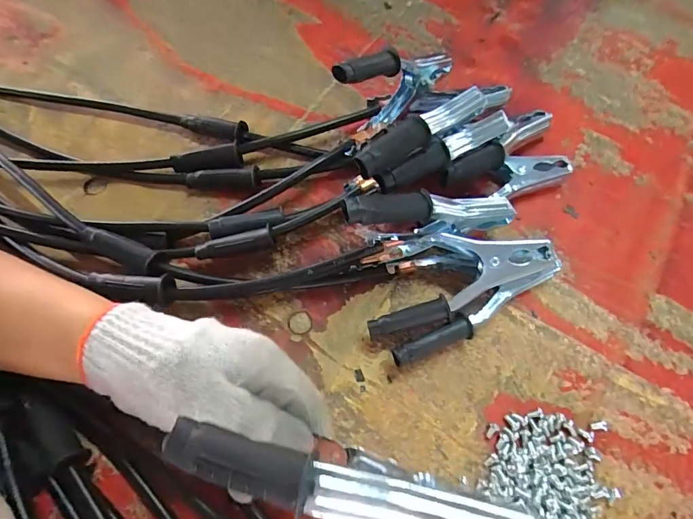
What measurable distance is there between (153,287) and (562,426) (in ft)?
1.016

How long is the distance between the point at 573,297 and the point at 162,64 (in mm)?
467

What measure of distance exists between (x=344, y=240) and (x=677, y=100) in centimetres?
38.2

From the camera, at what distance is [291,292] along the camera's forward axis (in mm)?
334

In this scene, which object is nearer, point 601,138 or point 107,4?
point 601,138

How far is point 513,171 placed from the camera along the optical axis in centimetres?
36.0

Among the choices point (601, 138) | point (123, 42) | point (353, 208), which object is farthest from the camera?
point (123, 42)

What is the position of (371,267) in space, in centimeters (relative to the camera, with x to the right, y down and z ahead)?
(2.0, 0.6, 32.8)

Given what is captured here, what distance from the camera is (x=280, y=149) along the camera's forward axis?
381mm

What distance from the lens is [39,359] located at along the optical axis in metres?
0.232

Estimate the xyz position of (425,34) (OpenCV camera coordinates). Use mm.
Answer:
(91, -258, 467)

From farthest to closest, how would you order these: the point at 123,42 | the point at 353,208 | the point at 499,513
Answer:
1. the point at 123,42
2. the point at 353,208
3. the point at 499,513

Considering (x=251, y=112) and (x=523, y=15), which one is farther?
(x=523, y=15)

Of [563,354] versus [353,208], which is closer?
[353,208]

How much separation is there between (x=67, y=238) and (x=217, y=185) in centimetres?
12.5

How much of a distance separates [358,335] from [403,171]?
5.13 inches

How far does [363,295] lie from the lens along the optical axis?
33.4cm

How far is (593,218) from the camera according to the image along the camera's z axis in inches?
14.37

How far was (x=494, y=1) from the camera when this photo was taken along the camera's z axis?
479mm

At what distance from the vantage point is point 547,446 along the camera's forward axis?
0.284 meters

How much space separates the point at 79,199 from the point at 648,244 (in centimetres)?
50.9

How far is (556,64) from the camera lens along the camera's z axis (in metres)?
0.443

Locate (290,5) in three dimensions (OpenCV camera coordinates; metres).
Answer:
(-0.066, -0.300, 0.479)
